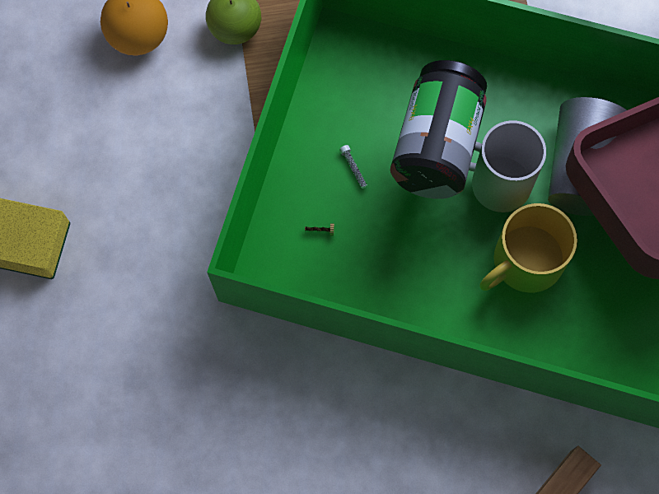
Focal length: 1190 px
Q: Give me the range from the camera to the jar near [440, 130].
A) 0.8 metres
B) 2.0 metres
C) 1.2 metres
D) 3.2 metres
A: C
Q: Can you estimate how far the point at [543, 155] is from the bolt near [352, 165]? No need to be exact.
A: 0.2 metres
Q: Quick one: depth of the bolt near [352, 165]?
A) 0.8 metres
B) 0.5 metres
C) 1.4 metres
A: C
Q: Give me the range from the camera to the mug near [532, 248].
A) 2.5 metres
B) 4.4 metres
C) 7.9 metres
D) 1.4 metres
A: D
